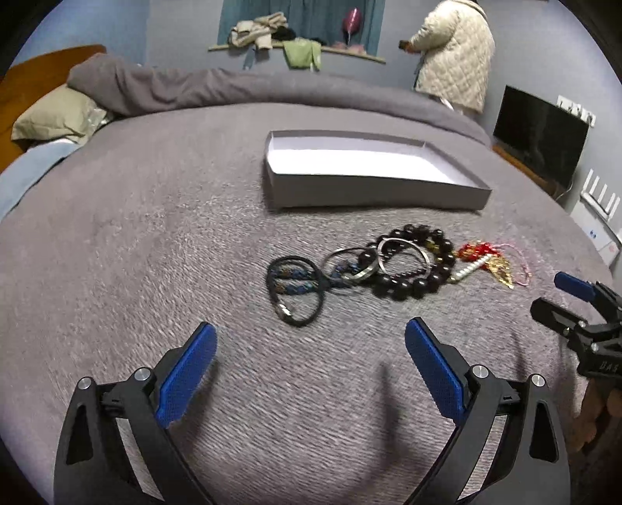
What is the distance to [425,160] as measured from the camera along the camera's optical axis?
1.280 ft

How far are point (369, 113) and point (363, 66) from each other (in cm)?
162.9

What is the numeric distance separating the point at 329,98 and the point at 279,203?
66.9 centimetres

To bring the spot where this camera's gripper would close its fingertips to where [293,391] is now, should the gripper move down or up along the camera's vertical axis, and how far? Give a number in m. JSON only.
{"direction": "down", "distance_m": 0.038}

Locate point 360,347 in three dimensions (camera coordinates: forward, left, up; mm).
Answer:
(136, -30, -55)

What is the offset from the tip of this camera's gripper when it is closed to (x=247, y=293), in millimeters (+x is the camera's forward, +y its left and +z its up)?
(29, 44, 9)

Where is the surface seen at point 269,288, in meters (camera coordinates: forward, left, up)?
(0.161, 0.029, -0.022)

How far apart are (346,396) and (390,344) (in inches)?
1.73

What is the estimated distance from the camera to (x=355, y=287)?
17.3 centimetres

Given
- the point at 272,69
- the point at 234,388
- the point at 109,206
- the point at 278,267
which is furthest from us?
the point at 272,69

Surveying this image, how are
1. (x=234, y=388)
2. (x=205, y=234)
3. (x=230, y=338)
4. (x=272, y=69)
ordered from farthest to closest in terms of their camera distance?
(x=272, y=69) → (x=205, y=234) → (x=230, y=338) → (x=234, y=388)

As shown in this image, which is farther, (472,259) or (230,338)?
(472,259)

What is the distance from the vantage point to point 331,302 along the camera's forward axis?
0.527ft

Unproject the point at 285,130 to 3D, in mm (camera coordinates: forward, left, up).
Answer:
(339, 41, 199)

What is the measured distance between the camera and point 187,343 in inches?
3.41

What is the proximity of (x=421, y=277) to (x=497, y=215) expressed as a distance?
23.2cm

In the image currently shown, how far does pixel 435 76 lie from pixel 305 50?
46.12 inches

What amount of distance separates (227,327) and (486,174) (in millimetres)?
595

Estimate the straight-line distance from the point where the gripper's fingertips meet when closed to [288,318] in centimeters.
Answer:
2.0

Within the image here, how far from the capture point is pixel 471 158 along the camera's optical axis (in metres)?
0.501

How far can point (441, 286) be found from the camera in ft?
0.561

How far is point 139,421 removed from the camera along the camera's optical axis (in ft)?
0.135

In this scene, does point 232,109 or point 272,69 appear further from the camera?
point 272,69

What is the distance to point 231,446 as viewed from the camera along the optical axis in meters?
0.089

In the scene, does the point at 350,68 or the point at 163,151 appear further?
the point at 350,68

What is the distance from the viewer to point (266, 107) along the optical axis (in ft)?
2.064

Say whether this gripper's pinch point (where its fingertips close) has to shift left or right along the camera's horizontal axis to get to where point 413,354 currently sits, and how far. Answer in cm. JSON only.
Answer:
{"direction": "right", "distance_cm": 4.9}
